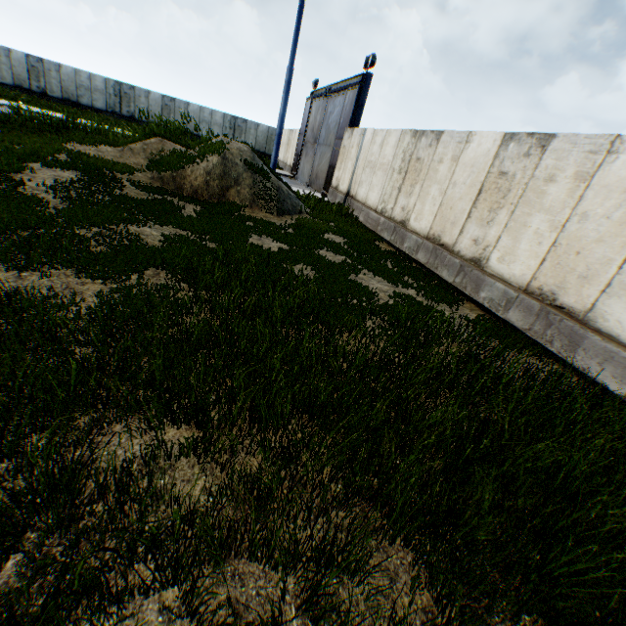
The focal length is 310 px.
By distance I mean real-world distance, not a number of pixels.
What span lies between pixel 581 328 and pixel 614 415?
1.88 meters

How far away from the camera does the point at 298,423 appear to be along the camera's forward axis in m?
2.82

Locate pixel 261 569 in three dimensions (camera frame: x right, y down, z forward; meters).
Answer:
(-0.32, 1.58, 1.93)

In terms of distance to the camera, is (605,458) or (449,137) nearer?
(605,458)

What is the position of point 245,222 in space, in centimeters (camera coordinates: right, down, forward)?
(-191, -259, 895)

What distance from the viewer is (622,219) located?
16.7 feet

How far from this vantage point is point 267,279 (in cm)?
530

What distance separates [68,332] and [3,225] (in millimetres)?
2711

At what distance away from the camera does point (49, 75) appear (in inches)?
1139

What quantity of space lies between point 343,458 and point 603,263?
228 inches

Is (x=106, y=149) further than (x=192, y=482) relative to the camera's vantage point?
Yes

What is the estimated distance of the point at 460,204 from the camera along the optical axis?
27.6 feet

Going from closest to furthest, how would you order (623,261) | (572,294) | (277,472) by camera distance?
(277,472), (623,261), (572,294)

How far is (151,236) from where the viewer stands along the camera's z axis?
20.2 feet

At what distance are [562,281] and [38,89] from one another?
43267 millimetres

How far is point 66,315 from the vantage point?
11.3ft

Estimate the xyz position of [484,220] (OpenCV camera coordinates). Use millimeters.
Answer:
(4180, -2251, 7621)

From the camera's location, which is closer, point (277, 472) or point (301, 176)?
point (277, 472)

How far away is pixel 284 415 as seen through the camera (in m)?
2.82

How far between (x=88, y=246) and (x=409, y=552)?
5.67 m

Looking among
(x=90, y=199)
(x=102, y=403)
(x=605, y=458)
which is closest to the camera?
(x=102, y=403)

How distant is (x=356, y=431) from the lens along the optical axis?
9.07ft

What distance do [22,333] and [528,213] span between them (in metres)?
8.45
